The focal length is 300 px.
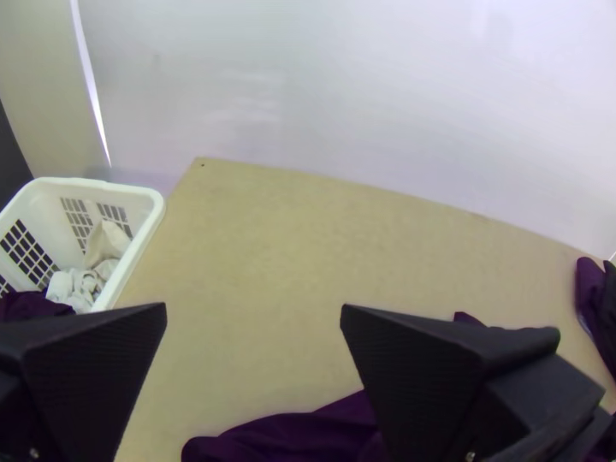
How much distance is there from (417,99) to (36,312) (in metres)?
0.878

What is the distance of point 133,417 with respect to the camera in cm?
22.4

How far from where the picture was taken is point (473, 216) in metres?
0.546

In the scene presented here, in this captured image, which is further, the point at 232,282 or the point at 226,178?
the point at 226,178

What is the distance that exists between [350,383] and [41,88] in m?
1.089

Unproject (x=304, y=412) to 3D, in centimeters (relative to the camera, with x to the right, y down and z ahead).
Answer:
(0.4, 17.7, 25.1)

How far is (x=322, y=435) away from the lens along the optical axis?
0.238 m

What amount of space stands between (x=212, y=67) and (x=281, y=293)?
474 millimetres

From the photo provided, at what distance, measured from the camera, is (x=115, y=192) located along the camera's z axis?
0.448 metres

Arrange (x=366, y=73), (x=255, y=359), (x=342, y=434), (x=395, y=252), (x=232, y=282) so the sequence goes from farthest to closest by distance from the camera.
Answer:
1. (x=366, y=73)
2. (x=395, y=252)
3. (x=232, y=282)
4. (x=255, y=359)
5. (x=342, y=434)

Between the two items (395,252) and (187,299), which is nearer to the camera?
(187,299)

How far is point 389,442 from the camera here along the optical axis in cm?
7.2

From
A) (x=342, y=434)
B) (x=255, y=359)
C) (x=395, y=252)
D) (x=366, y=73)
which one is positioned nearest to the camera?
(x=342, y=434)

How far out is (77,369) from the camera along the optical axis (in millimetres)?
45

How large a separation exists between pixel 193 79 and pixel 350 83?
0.329m

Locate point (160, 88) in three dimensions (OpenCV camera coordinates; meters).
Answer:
(-0.325, -0.335, 0.561)

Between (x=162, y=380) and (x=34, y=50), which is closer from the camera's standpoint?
(x=162, y=380)

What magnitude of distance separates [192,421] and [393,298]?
29.2 cm

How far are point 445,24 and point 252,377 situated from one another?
640 mm

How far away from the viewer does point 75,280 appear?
0.504 meters

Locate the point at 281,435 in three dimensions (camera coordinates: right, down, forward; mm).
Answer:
(-15, 187, 224)

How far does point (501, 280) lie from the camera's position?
1.450 feet

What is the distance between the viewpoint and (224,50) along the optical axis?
495 millimetres
